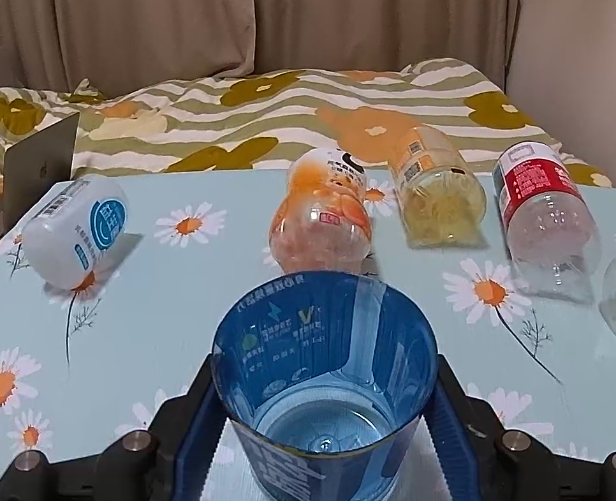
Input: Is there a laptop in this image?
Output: Yes.
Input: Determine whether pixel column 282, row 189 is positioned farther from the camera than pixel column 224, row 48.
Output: No.
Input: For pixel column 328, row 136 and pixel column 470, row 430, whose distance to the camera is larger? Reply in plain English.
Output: Comparing how far pixel column 328, row 136 and pixel column 470, row 430 are from the camera, the farther is pixel column 328, row 136.
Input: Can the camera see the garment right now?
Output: No.
